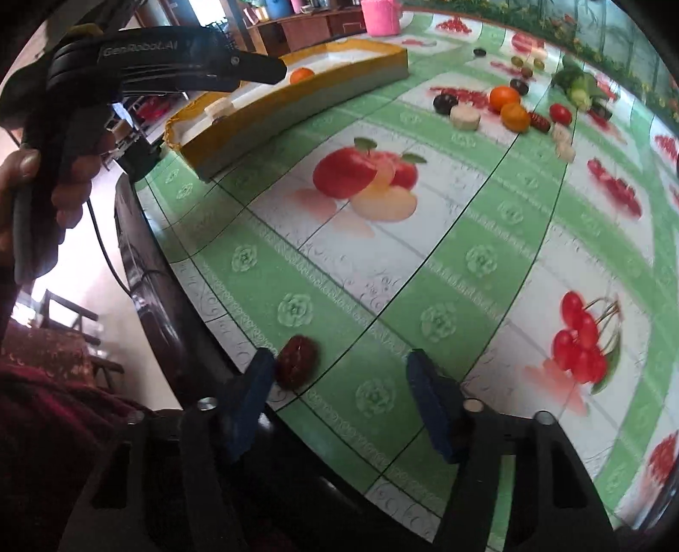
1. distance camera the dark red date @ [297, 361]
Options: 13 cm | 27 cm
13 cm
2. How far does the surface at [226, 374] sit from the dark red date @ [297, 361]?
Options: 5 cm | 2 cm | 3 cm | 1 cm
5 cm
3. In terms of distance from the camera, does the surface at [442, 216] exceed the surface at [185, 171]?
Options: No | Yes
No
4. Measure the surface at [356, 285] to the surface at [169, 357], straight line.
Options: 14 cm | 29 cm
14 cm
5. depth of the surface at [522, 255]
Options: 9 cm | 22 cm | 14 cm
14 cm
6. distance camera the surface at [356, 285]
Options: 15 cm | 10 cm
15 cm
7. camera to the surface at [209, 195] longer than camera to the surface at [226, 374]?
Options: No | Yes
Yes
